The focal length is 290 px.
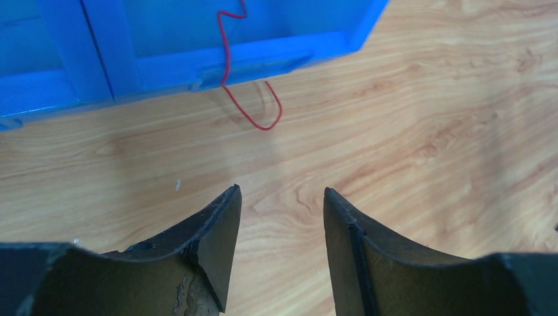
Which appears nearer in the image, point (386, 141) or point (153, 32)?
point (153, 32)

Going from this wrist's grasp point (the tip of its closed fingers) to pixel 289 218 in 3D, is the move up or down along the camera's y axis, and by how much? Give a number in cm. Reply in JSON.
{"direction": "down", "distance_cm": 3.0}

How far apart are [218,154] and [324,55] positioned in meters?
0.10

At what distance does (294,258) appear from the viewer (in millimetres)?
236

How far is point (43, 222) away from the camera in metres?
0.16

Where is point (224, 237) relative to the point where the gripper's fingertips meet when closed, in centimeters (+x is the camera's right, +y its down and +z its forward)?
(-2.0, 1.1, -4.5)

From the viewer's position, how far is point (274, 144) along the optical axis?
226 millimetres

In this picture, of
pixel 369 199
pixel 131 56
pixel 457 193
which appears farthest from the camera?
pixel 457 193

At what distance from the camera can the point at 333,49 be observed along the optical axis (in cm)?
18.2

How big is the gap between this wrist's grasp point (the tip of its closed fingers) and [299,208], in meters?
0.09

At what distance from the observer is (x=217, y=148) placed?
204mm

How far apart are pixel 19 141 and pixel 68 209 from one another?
4.4 centimetres

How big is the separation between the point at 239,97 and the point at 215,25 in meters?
0.05

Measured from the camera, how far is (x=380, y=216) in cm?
28.3

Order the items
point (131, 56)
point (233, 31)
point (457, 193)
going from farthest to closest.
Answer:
point (457, 193), point (233, 31), point (131, 56)

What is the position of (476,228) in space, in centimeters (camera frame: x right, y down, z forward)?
(25.1, 8.9, 36.7)

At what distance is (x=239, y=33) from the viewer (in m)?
0.21

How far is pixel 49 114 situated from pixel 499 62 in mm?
494

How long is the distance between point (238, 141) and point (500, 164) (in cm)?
38.3

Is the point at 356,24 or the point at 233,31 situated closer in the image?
the point at 356,24

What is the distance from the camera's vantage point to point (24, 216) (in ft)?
0.50

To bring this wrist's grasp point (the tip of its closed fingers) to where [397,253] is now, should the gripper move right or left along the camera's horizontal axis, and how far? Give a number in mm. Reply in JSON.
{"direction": "right", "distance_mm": 30}

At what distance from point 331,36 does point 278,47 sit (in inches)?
1.58

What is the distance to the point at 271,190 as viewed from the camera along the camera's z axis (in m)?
0.23

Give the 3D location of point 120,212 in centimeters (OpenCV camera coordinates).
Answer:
(-10.2, 3.2, 17.5)

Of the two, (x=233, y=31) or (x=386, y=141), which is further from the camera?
(x=386, y=141)

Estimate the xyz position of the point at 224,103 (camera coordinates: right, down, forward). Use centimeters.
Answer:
(-4.3, -4.2, 20.6)
